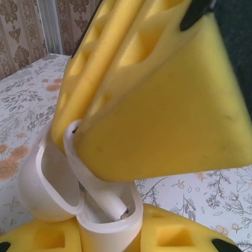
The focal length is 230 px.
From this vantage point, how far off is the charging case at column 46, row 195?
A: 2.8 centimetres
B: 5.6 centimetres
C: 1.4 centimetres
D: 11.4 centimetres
B
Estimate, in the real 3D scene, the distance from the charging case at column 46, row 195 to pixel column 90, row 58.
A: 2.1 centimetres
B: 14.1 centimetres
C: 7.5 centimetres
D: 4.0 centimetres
D
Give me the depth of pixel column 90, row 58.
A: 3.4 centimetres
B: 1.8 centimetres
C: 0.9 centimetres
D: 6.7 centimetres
D
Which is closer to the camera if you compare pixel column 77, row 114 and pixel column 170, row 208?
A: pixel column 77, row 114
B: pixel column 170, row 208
A
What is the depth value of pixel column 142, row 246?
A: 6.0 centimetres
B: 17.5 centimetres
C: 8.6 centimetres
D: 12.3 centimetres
A
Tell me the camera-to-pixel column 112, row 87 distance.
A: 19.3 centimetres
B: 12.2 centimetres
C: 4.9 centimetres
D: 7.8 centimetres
C
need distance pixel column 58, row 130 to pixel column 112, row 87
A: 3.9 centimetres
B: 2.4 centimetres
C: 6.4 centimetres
B
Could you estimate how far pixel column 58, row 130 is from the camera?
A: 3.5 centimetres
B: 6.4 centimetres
B
